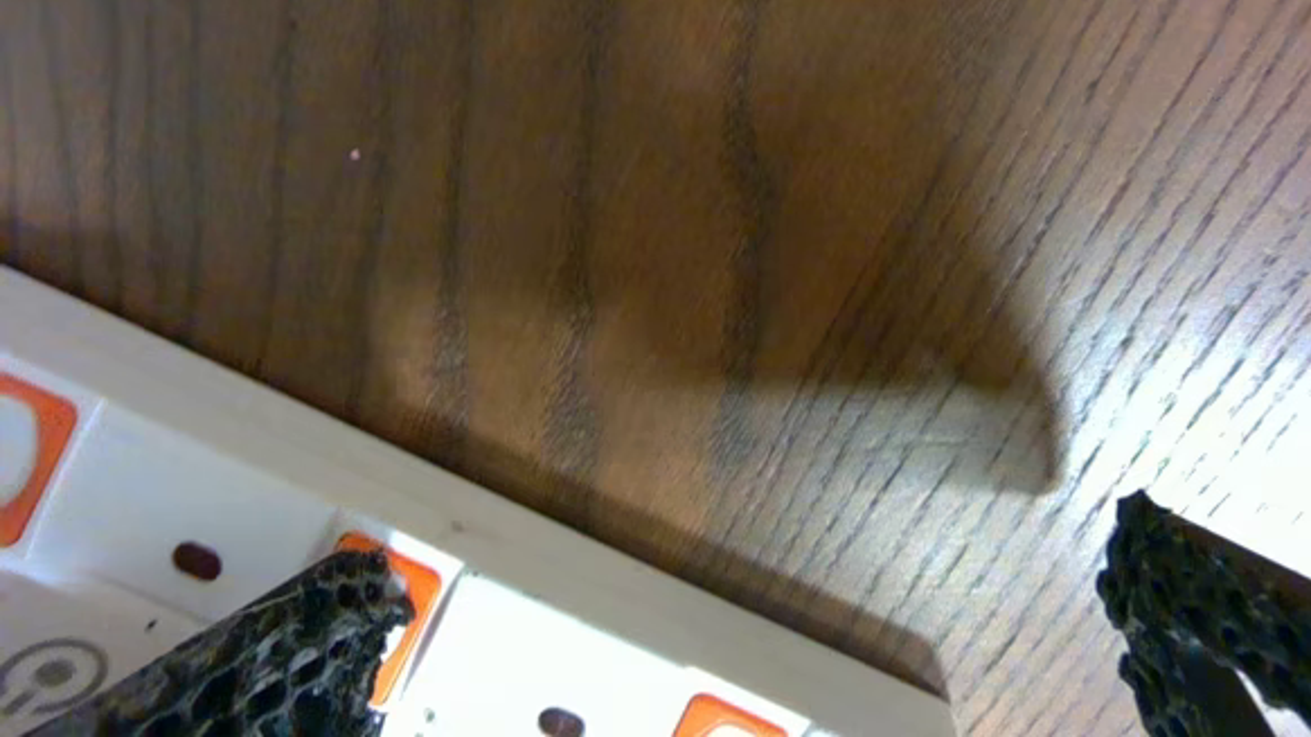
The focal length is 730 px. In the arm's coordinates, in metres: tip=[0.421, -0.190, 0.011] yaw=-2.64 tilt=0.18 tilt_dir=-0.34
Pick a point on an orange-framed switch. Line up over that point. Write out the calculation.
Orange-framed switch: at (52, 411)
Spot straight below the gripper: (729, 510)
Gap right in the picture ~ -0.091 m
Gap up in the picture ~ 0.020 m
Picture right, in the arm's axes = (cos(yaw), sin(yaw)) = (cos(-2.64), sin(-2.64)) = (-0.877, -0.481)
Picture up, in the arm's axes = (-sin(yaw), cos(yaw)) = (0.481, -0.877)
Move = gap right * picture right + gap up * picture up = -0.091 * (-0.877, -0.481) + 0.020 * (0.481, -0.877) = (0.089, 0.026) m
Target = tip + move = (0.421, -0.190) + (0.089, 0.026) = (0.510, -0.164) m
Length of the move = sqrt(0.089**2 + 0.026**2) = 0.093 m
Already lined up (within 0.02 m)? 0.093 >= 0.02, so no
